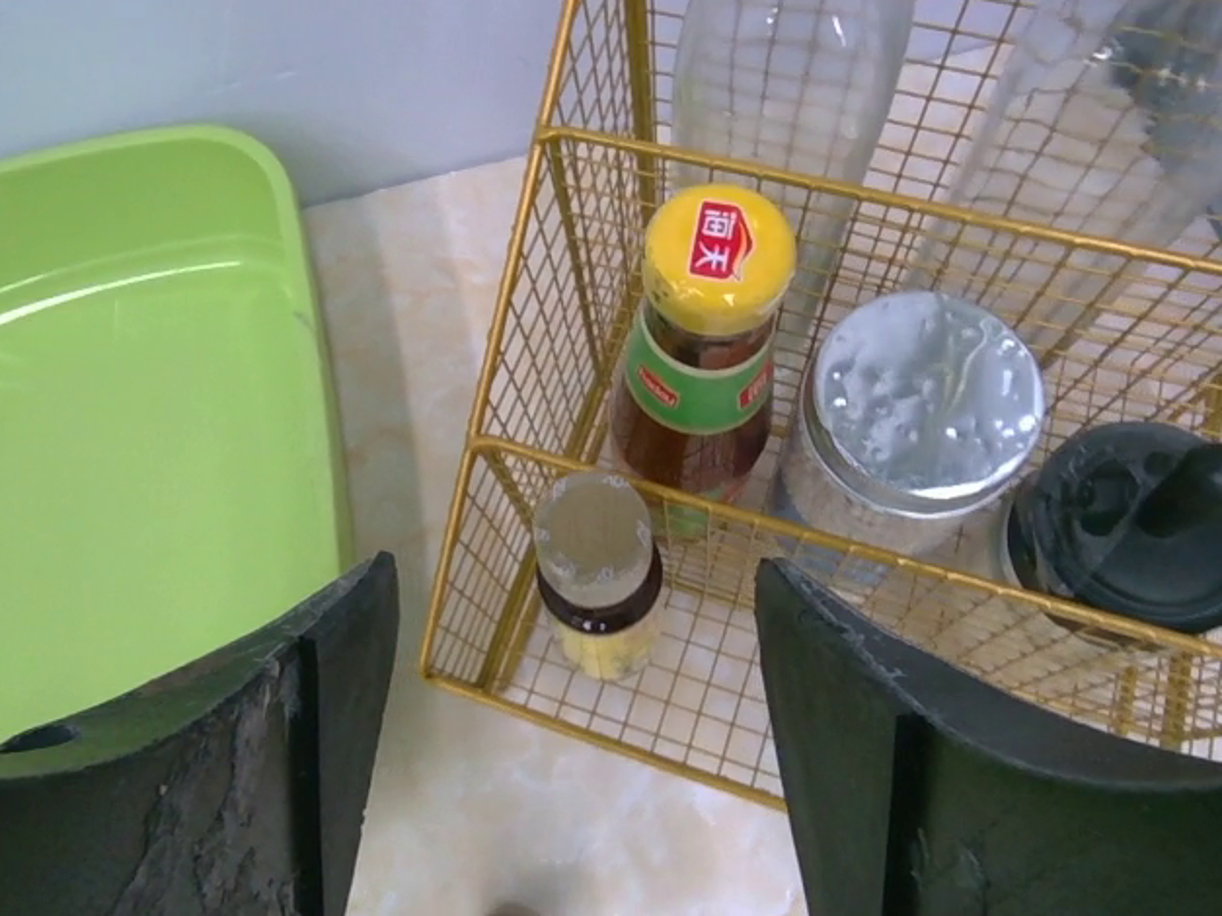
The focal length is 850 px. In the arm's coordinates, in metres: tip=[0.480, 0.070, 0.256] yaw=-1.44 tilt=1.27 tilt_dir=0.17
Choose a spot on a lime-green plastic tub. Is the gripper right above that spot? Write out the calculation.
Lime-green plastic tub: at (61, 474)
Where the gripper would land: (651, 719)
Error right in the picture ≈ -0.303 m
Error up in the picture ≈ 0.123 m
Picture right, in the arm's axes = (cos(yaw), sin(yaw)) = (cos(-1.44), sin(-1.44)) = (0.130, -0.991)
Picture up, in the arm's axes = (-sin(yaw), cos(yaw)) = (0.991, 0.130)
Move = error right × picture right + error up × picture up = -0.303 × (0.130, -0.991) + 0.123 × (0.991, 0.130) = (0.083, 0.316) m
New position = tip + move = (0.480, 0.070) + (0.083, 0.316) = (0.563, 0.386) m
Length of the move = √(0.083² + 0.316²) = 0.327 m
Lined up (within 0.02 m)? 0.327 ≥ 0.02, so no
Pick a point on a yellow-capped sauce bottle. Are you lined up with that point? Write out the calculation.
Yellow-capped sauce bottle: at (692, 381)
Where the gripper would land: (651, 719)
Error right in the picture ≈ 0.022 m
Error up in the picture ≈ 0.062 m
Picture right, in the arm's axes = (cos(yaw), sin(yaw)) = (cos(-1.44), sin(-1.44)) = (0.130, -0.991)
Picture up, in the arm's axes = (-sin(yaw), cos(yaw)) = (0.991, 0.130)
Move = error right × picture right + error up × picture up = 0.022 × (0.130, -0.991) + 0.062 × (0.991, 0.130) = (0.064, -0.014) m
New position = tip + move = (0.480, 0.070) + (0.064, -0.014) = (0.544, 0.056) m
Length of the move = √(0.064² + (-0.014)²) = 0.066 m
Lined up (within 0.02 m)? 0.066 ≥ 0.02, so no
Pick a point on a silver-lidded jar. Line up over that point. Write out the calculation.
Silver-lidded jar: at (922, 396)
Where the gripper would land: (651, 719)
Error right in the picture ≈ 0.079 m
Error up in the picture ≈ 0.056 m
Picture right, in the arm's axes = (cos(yaw), sin(yaw)) = (cos(-1.44), sin(-1.44)) = (0.130, -0.991)
Picture up, in the arm's axes = (-sin(yaw), cos(yaw)) = (0.991, 0.130)
Move = error right × picture right + error up × picture up = 0.079 × (0.130, -0.991) + 0.056 × (0.991, 0.130) = (0.066, -0.071) m
New position = tip + move = (0.480, 0.070) + (0.066, -0.071) = (0.546, -0.001) m
Length of the move = √(0.066² + (-0.071)²) = 0.097 m
Lined up before moving (within 0.02 m)? 0.097 ≥ 0.02, so no
